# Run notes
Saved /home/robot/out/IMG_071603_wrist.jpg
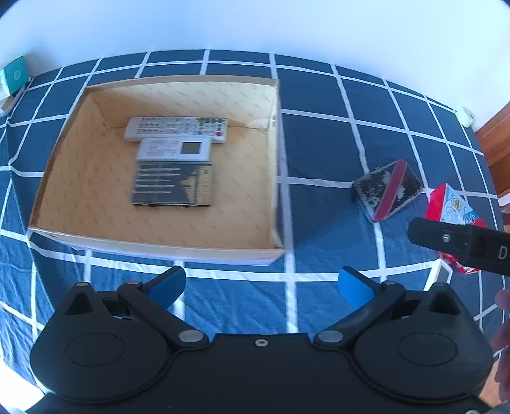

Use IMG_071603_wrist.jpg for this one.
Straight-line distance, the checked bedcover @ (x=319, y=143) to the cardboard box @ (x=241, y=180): sixteen centimetres.
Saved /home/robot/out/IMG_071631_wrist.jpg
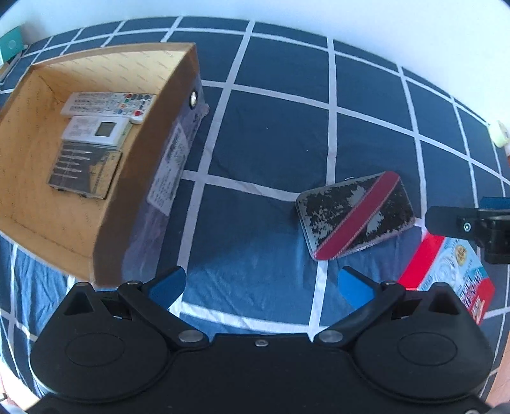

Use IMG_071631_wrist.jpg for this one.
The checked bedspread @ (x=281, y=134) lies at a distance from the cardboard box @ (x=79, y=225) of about twenty-nine centimetres.
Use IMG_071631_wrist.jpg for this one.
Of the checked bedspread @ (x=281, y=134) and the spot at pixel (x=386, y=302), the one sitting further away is the checked bedspread @ (x=281, y=134).
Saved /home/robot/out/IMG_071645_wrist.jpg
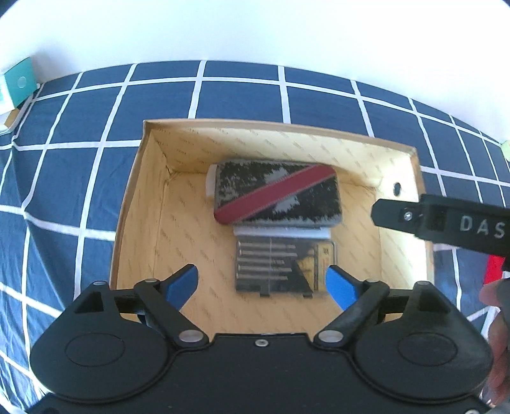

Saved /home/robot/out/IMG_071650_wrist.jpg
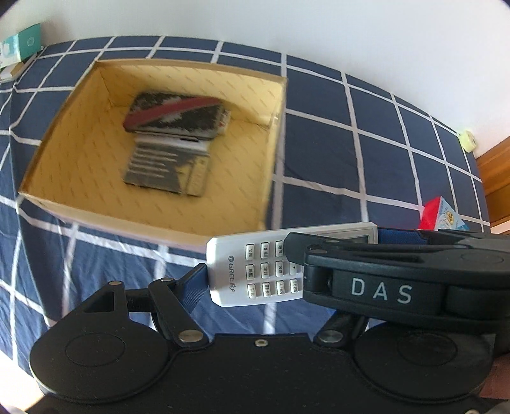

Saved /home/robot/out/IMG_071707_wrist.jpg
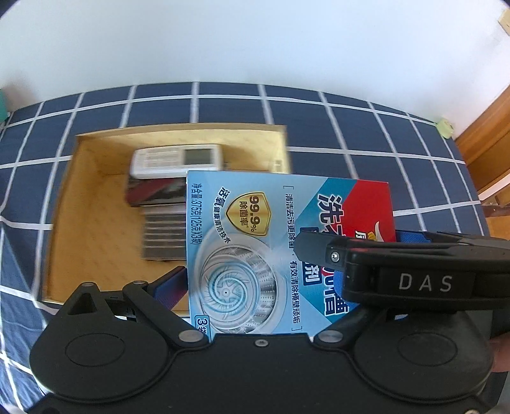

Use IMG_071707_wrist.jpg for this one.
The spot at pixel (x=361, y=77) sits fifty centimetres from the camera.
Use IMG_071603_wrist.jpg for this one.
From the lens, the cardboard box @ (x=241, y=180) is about thirty-five centimetres away.
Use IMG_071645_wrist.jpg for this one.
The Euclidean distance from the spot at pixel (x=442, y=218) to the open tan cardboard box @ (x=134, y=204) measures twenty-four centimetres.
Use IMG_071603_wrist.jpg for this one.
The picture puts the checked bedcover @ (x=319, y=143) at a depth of forty centimetres.
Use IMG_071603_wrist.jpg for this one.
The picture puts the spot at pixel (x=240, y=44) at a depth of forty-six centimetres.
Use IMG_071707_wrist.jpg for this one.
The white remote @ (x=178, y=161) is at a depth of thirty-two centimetres.
